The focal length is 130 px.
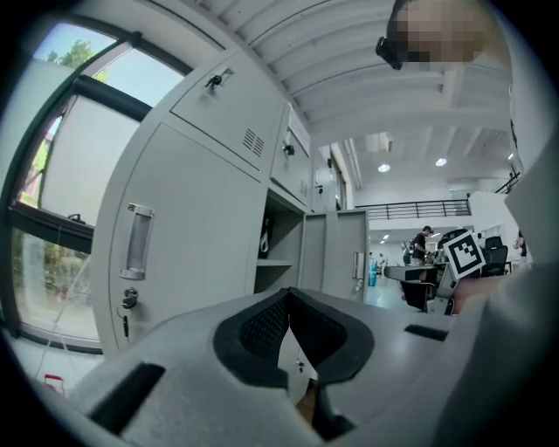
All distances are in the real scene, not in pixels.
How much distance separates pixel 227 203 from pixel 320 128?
1.82 m

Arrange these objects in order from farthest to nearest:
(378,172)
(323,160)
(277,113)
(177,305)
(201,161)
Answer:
(378,172) → (323,160) → (277,113) → (201,161) → (177,305)

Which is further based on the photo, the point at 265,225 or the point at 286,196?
the point at 265,225

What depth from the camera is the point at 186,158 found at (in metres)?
0.19

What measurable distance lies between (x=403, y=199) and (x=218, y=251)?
7056 mm

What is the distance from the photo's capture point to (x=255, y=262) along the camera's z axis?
32.1 cm

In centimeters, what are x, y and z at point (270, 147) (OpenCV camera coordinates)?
(-3.9, -24.2, 38.3)

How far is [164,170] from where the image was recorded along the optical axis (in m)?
0.17

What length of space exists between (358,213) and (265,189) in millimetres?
341

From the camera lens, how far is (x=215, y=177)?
242 mm

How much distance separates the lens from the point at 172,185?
177mm

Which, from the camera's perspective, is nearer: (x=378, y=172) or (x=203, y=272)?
(x=203, y=272)

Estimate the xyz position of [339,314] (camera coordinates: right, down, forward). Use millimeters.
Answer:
(33, 53, 64)

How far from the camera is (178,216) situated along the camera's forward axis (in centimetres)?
18.7

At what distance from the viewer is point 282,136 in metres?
0.43

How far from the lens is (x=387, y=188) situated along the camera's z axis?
5.03 m

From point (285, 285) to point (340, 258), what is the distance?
263 mm

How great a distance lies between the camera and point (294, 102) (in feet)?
4.21

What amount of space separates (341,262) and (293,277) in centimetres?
21.0

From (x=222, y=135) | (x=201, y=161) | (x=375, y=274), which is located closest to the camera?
(x=201, y=161)

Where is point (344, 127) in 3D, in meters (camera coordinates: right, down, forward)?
(0.738, -1.145, 1.290)

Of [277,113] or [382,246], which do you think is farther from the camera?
[382,246]

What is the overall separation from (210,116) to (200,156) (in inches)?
4.17
